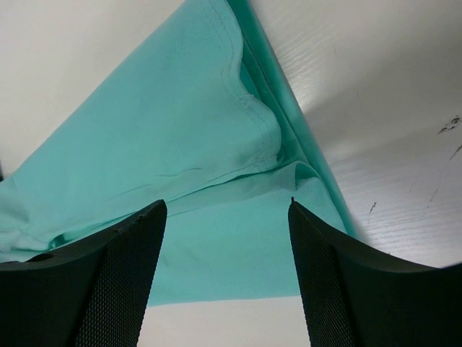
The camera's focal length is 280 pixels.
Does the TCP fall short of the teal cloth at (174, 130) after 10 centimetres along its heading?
no

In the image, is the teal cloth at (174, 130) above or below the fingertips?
above

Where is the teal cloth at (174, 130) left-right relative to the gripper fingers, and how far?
4.3 centimetres left

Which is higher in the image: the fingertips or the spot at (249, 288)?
the fingertips

